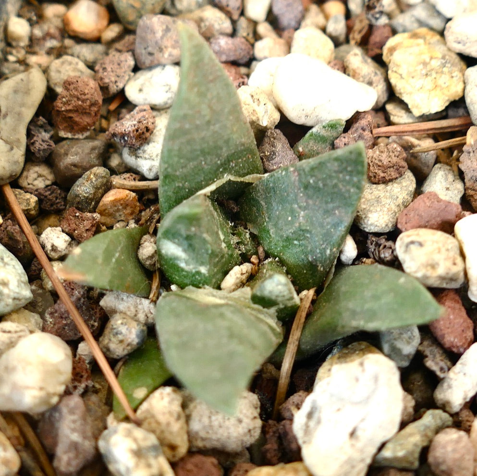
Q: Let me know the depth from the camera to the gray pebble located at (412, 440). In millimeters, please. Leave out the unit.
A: 91
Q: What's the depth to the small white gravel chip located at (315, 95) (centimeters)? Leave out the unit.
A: 11.1
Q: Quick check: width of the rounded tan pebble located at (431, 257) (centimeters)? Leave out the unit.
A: 0.7
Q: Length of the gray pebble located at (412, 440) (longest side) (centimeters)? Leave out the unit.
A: 1.1
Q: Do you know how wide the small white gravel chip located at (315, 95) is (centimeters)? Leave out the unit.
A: 1.0
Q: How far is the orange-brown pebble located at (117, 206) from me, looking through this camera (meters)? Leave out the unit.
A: 0.111
